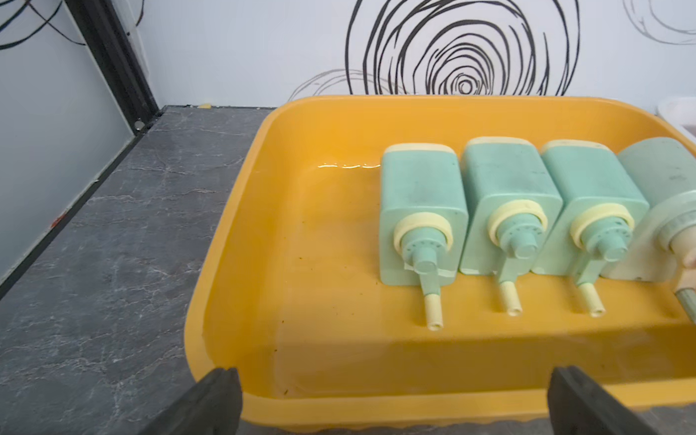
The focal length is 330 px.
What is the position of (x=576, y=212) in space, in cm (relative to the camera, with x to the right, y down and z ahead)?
(14.4, -0.3, 19.2)

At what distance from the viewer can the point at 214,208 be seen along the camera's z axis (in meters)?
0.321

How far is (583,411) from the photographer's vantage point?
0.077 meters

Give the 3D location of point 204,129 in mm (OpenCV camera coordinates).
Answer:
(-164, -99, 411)

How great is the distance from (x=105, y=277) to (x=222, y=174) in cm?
12.3

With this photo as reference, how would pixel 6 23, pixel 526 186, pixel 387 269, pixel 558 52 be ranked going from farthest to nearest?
1. pixel 558 52
2. pixel 6 23
3. pixel 387 269
4. pixel 526 186

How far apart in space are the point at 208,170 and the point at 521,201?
0.978 ft

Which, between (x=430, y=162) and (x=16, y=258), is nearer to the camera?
(x=430, y=162)

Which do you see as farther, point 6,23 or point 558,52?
point 558,52

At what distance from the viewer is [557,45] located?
39.6cm

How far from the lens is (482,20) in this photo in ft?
1.270

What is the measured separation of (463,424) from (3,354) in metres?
0.284

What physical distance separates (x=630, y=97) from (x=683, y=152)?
32.2cm

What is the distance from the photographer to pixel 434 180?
0.202 meters

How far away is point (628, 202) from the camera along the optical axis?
7.22 inches

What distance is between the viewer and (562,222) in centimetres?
19.9

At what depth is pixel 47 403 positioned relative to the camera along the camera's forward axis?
8.69 inches

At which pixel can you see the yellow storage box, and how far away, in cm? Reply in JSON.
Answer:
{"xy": [253, 252], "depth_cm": 23.1}
